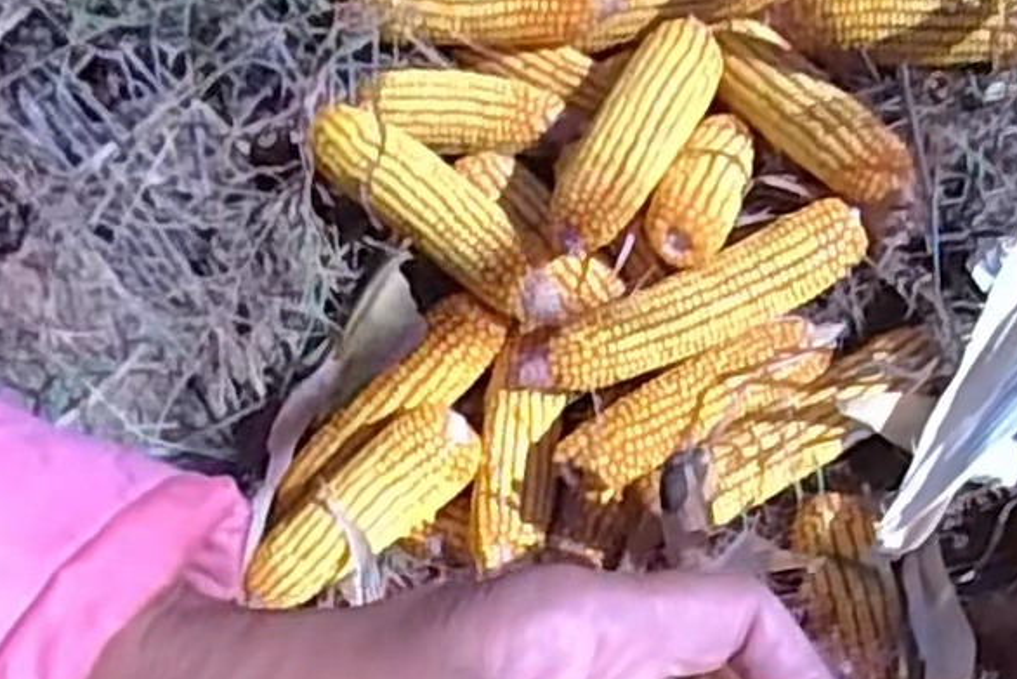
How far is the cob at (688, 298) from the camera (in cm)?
70.6
